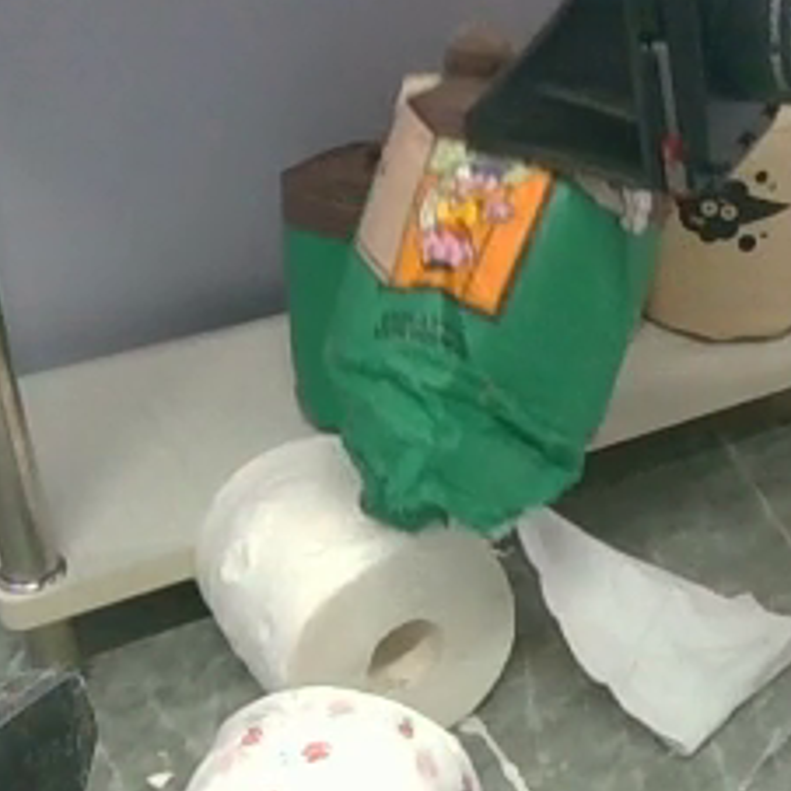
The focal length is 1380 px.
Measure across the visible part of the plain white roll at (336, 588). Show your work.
True size ≈ 14.6 cm
Endpoints: (211, 504), (487, 689)
Size in pixels = √((487 - 211)² + (689 - 504)²) = 332 px
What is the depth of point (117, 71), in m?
0.713
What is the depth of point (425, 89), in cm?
48.1
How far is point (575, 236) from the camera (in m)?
0.461
